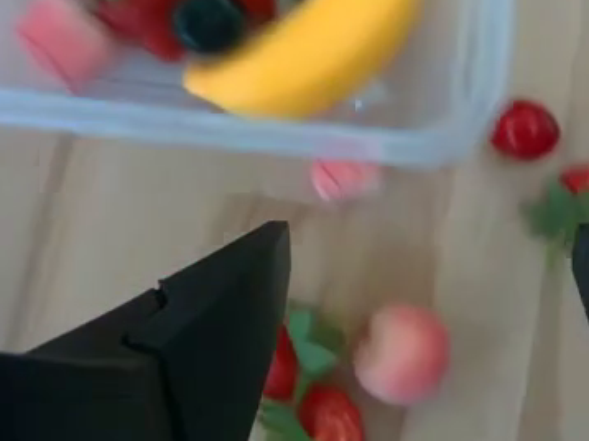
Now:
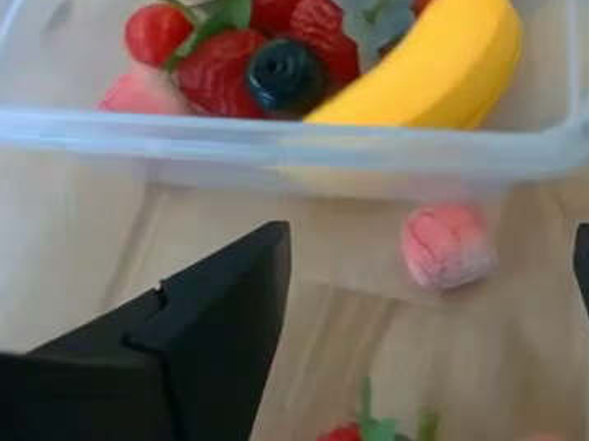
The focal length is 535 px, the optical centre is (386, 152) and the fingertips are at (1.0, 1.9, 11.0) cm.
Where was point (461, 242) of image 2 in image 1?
[361, 180]
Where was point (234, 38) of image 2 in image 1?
out of view
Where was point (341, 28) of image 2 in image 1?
out of view
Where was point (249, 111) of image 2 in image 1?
[172, 49]
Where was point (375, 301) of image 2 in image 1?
[288, 206]
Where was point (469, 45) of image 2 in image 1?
[374, 15]
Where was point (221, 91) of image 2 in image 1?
[145, 26]
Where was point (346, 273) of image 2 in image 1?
[263, 187]
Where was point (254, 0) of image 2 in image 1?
out of view
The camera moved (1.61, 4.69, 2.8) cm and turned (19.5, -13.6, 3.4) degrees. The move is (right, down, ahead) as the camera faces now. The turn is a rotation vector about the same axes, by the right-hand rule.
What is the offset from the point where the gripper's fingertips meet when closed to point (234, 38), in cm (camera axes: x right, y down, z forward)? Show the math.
Same point in image 1: out of view, so can't triangulate
Depth ≈ 17.7 cm
Right of the camera = (x - centre x) × depth / focal length = (234 - 386) × 17.7 / 535 = -5.0 cm
Down from the camera = (y - centre y) × depth / focal length = (38 - 152) × 17.7 / 535 = -3.8 cm
Offset = (right, down, depth) - fingertips = (-5.0, -3.8, 17.7) - (1.0, 1.9, 11.0) = (-6.0, -5.7, 6.7) cm
Between the fingers? no
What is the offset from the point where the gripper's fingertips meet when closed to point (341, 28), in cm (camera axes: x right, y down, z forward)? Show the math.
Same point in image 1: out of view, so can't triangulate
Depth ≈ 17.8 cm
Right of the camera = (x - centre x) × depth / focal length = (341 - 386) × 17.8 / 535 = -1.5 cm
Down from the camera = (y - centre y) × depth / focal length = (28 - 152) × 17.8 / 535 = -4.1 cm
Offset = (right, down, depth) - fingertips = (-1.5, -4.1, 17.8) - (1.0, 1.9, 11.0) = (-2.5, -6.0, 6.8) cm
Between the fingers? no
